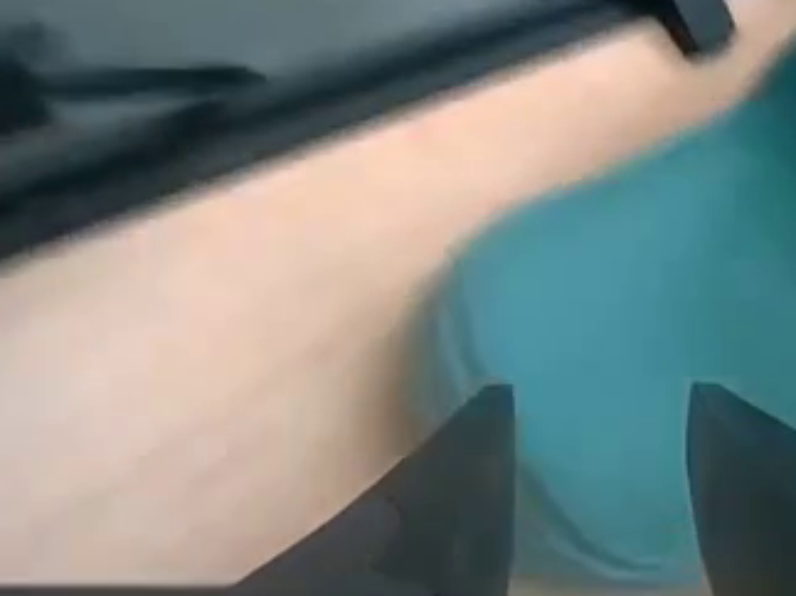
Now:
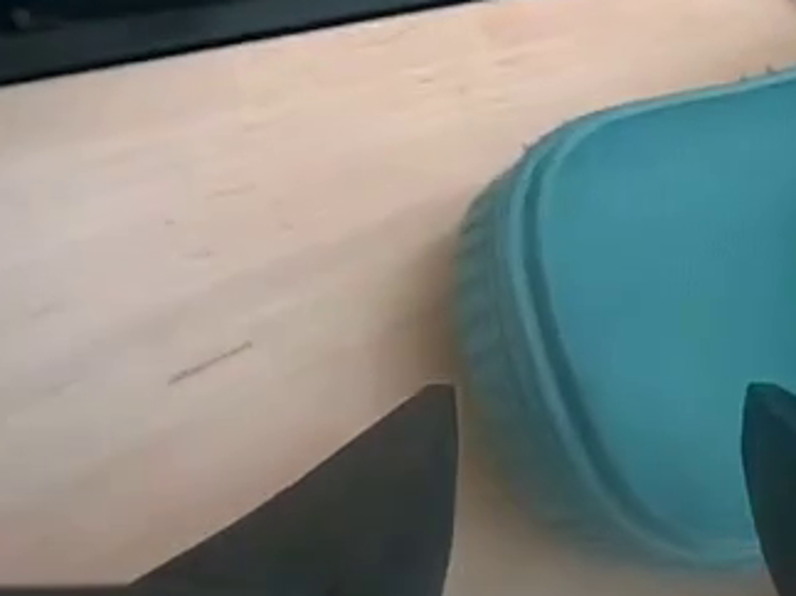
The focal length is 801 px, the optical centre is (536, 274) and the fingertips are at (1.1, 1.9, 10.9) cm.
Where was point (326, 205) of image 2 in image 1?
[291, 319]
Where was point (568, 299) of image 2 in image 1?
[508, 367]
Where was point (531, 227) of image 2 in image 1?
[469, 314]
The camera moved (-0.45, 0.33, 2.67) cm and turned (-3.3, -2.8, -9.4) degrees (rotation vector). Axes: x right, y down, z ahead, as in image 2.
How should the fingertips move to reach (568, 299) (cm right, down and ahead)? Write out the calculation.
Match in image 1: (508, 367)
Lens distortion: small
Without the rotation = (508, 367) rotated by (3.3, 2.8, 9.4) degrees = (536, 318)
Disparity in x = 536 - 568 = -32 px
Pixels from centre = 536 - 536 = 0 px
Depth = (focal length × move right - pixels from centre × move ahead) / disparity = (801 × (-0.45) - 0 × 2.67) / (-32) = (-360.45 - 0) / (-32) = -360.45 / (-32) = 11.3 cm
Right of the camera = (x - centre x) × depth / focal length = (568 - 536) × 11.3 / 801 = 0.5 cm
Down from the camera = (y - centre y) × depth / focal length = (299 - 274) × 11.3 / 801 = 0.4 cm
From the fingertips = (right, down, depth) - fingertips = (0.5, 0.4, 11.3) - (1.1, 1.9, 10.9) = (-0.6, -1.5, 0.4) cm
Would the fingertips close on that exact spot? maybe
